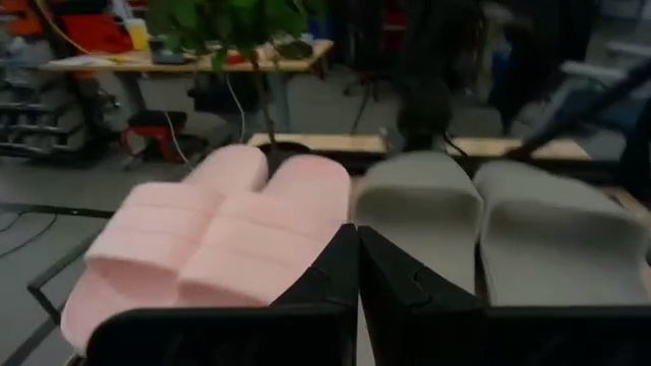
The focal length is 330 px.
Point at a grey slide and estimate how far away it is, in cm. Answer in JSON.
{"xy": [419, 204], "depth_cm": 25.2}
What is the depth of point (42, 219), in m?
2.116
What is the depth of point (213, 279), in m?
0.180
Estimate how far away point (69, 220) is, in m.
2.096
